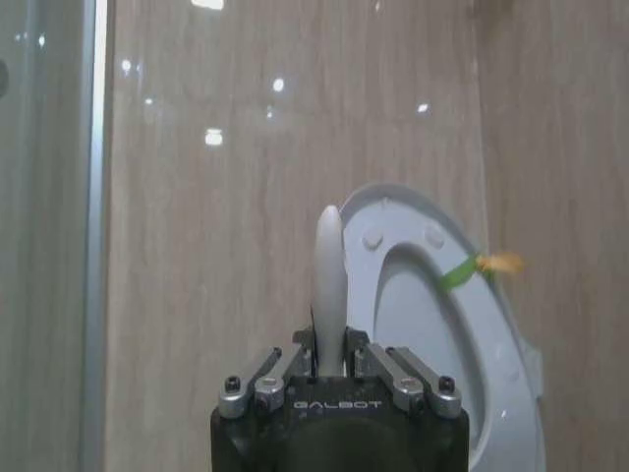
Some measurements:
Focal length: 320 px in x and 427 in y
Identify whichever of the surface at (x=130, y=112) and the surface at (x=270, y=80) lies farther from the camera.
Answer:
Of the surface at (x=130, y=112) and the surface at (x=270, y=80), the one farther from the camera is the surface at (x=270, y=80).
What's the distance from my viewpoint to the surface at (x=277, y=115)?
Answer:
Judging by eye, the surface at (x=277, y=115) is 92.0 centimeters from the camera.
depth of the surface at (x=325, y=67)
Answer:
Judging by eye, the surface at (x=325, y=67) is 98.5 centimeters from the camera.
How far away from the viewer does the surface at (x=190, y=270) sit?
Answer:
From the viewpoint of this photo, the surface at (x=190, y=270) is 80.4 centimeters away.
Quick one: depth of the surface at (x=545, y=91)?
Answer:
From the viewpoint of this photo, the surface at (x=545, y=91) is 95.7 centimeters away.
Distance of the surface at (x=411, y=137) from the lens?
Answer:
The surface at (x=411, y=137) appears at a camera distance of 107.2 centimeters.
